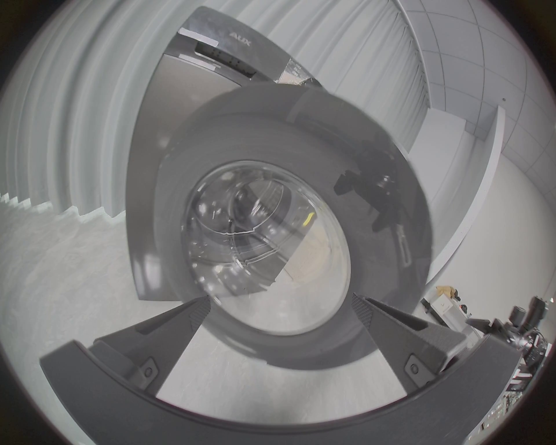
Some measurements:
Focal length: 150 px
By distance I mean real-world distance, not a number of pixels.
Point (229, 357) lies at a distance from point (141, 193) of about 0.578 m.
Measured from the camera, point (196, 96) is 0.193 m away.
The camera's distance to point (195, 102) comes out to 0.198 m.
